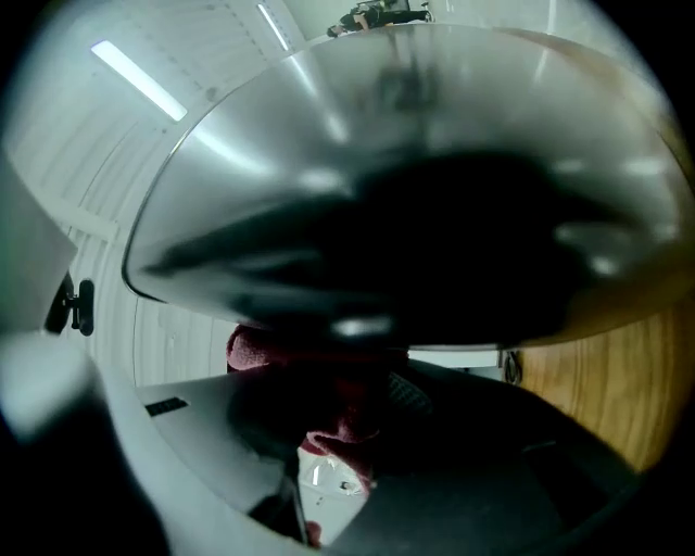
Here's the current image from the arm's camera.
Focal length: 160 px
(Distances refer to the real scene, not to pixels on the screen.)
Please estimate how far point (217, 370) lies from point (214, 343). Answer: Straight-line distance, point (217, 370) to point (214, 343): 0.29 meters.
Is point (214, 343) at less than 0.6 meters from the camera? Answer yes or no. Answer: no
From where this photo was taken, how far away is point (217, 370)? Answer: The picture puts point (217, 370) at a depth of 1.27 meters.
